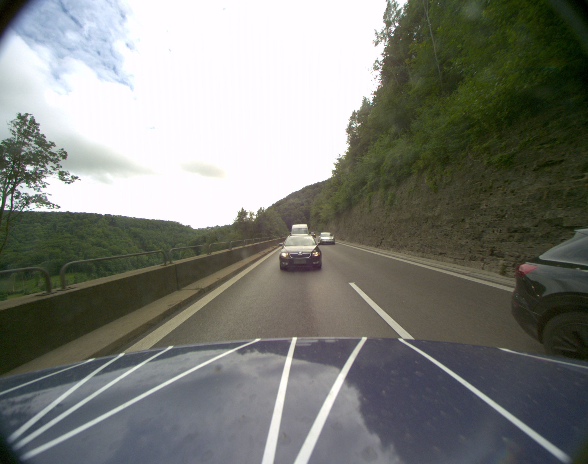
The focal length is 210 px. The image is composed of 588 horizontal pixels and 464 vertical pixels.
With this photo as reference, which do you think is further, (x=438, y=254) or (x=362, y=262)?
(x=362, y=262)

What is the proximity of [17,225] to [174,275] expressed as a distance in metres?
22.7

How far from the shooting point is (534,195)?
5711 mm

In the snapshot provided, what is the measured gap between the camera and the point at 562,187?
16.8 feet

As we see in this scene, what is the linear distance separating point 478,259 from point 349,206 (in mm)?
27511

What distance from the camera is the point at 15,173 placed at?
54.5 feet

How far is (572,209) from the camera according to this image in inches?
190

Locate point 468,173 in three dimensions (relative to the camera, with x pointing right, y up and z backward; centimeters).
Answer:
(698, 245, -831)

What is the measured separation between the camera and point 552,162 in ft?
17.9

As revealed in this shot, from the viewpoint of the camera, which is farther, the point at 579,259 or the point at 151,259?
the point at 151,259

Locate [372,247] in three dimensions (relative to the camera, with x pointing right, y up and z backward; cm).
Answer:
(649, -110, -1742)

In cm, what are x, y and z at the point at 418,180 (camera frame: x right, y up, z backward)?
(725, 316, -1217)

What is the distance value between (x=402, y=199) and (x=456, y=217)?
18.2 ft

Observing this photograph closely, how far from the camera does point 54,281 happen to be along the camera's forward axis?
297 cm

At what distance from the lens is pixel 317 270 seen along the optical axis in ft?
29.3

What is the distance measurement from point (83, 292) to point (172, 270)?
1901mm

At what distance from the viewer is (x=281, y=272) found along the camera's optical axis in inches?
343

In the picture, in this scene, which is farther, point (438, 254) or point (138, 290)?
point (438, 254)

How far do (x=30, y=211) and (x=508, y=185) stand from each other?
3106 centimetres

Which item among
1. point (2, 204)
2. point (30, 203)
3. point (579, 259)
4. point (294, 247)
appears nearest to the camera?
point (579, 259)

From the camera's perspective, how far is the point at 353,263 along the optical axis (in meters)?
10.1

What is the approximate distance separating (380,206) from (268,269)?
1228 cm

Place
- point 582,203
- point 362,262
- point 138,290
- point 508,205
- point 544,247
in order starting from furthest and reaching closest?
point 362,262, point 508,205, point 582,203, point 138,290, point 544,247
